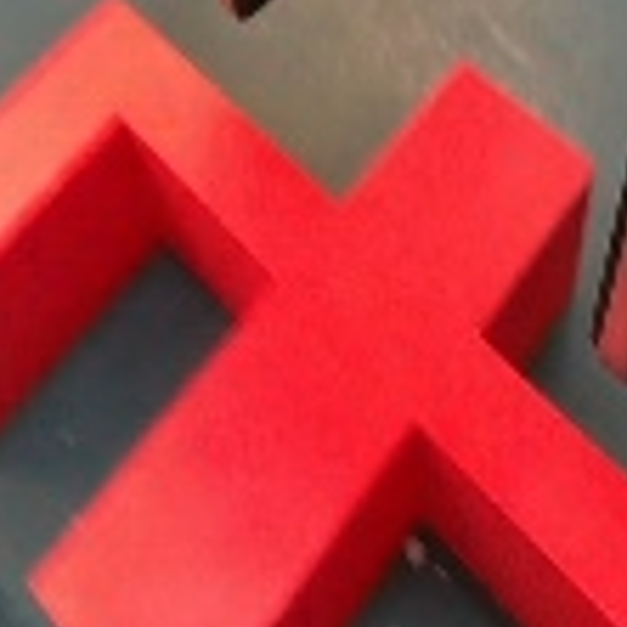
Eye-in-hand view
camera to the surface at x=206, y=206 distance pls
It's about 159 mm away.

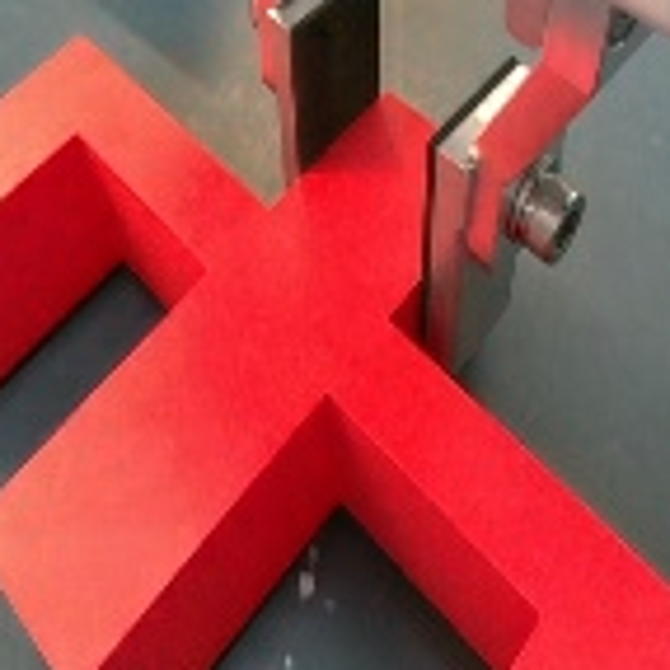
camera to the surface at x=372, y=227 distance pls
It's about 148 mm away.

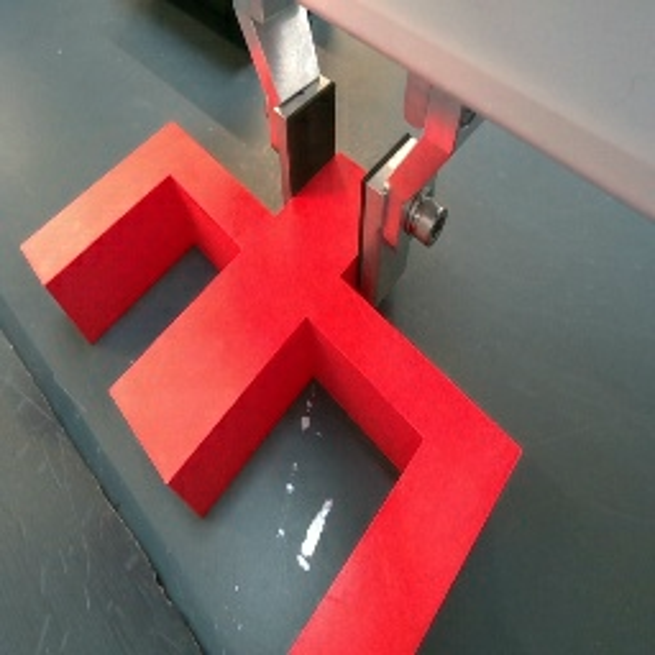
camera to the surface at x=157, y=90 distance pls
It's about 226 mm away.

